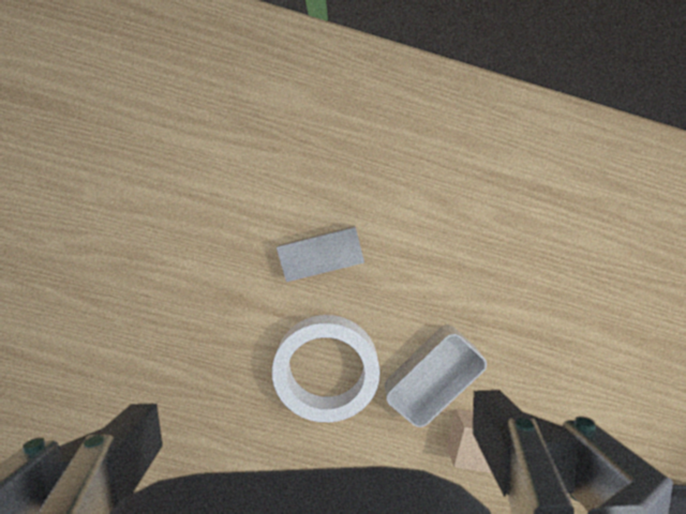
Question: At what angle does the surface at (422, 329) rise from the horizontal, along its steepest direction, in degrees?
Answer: Approximately 0°

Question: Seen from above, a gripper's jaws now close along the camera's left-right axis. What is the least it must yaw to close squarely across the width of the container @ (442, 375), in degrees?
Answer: Approximately 44°

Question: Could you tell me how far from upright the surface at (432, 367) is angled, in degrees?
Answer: Approximately 90°

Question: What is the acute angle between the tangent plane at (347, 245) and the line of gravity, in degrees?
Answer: Approximately 90°

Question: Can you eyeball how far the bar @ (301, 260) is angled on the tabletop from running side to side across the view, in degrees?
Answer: Approximately 14°

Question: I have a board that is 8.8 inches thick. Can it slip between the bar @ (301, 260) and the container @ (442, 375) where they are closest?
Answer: No

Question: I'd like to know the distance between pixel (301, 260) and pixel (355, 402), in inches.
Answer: Approximately 5.9 inches

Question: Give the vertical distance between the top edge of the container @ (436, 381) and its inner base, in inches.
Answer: Approximately 0.9 inches

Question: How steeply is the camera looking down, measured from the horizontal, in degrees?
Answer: Approximately 78°

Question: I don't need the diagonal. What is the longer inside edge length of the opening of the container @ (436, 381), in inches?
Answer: Approximately 3.7 inches

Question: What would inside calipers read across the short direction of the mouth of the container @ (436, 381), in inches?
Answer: Approximately 1.9 inches

